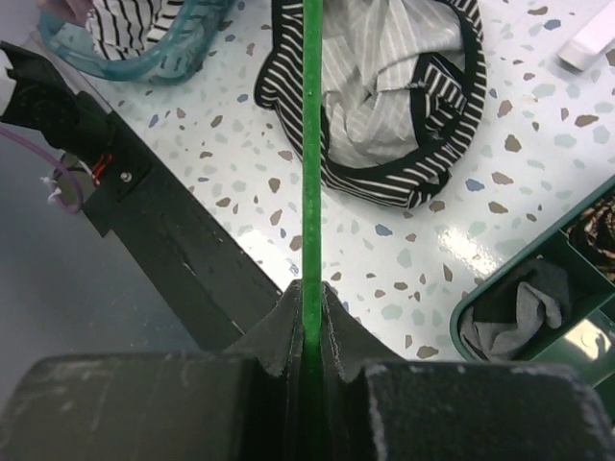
What's the camera depth reading for the spot at pixel (83, 157)?
0.510 m
the spot at pixel (253, 168) vs the spot at pixel (457, 31), which is further away
The spot at pixel (253, 168)
The green bar @ (310, 144) — depth?
0.107 m
depth from camera for the spot at pixel (494, 232)
0.370 m
How far back from the lens is the spot at pixel (87, 54)?
0.494 m
How far does the camera sit from the spot at pixel (36, 167)?
0.572 m
Tell me how far into the scene the spot at pixel (205, 59) sits, measured from the camera.
0.523 m
